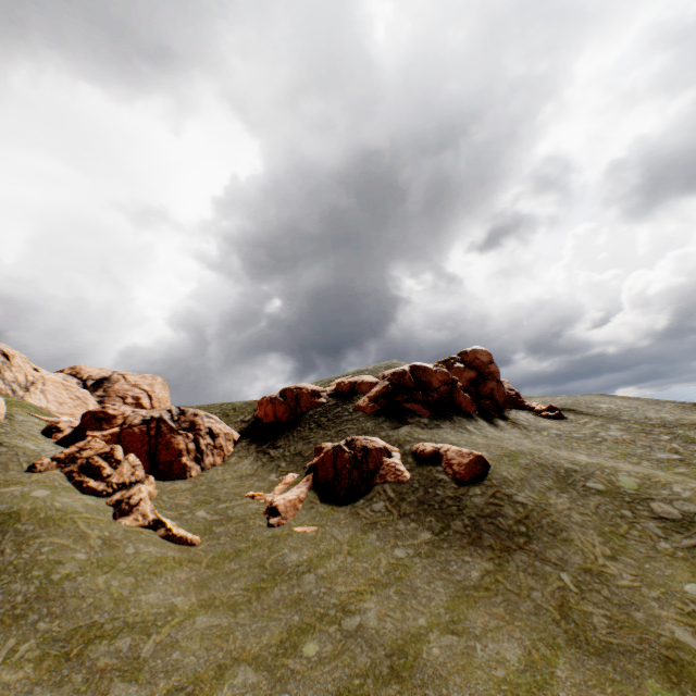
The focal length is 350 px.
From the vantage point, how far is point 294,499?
22.7 metres

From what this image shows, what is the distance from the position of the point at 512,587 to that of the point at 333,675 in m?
8.44

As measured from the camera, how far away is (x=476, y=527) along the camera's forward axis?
61.0 feet

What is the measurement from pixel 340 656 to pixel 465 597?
5.85m

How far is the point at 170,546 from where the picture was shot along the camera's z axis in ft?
57.8

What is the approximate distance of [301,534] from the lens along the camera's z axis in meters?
19.8

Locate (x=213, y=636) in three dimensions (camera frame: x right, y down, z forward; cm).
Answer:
(-493, 1060, 1278)

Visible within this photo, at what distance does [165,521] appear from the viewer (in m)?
19.1

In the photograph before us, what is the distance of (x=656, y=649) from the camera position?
39.8 ft

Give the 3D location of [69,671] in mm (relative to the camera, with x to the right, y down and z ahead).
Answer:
(-8704, 10096, 10859)

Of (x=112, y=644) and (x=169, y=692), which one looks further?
(x=112, y=644)

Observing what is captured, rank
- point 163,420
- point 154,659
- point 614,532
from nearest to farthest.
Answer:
1. point 154,659
2. point 614,532
3. point 163,420

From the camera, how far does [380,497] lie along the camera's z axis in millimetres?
22281

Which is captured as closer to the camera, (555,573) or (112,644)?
(112,644)

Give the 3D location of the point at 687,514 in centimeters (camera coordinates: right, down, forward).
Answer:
(1869, 918, 1914)

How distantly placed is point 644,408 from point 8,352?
98264 millimetres

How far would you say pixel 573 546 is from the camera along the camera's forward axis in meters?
17.0

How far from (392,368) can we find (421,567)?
954 inches

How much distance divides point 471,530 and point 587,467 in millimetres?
11362

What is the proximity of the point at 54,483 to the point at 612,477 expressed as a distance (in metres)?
33.7

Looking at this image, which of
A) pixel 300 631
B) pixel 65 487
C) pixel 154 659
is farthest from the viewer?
pixel 65 487

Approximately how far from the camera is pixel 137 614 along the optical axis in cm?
1317

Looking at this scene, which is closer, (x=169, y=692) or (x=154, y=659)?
(x=169, y=692)
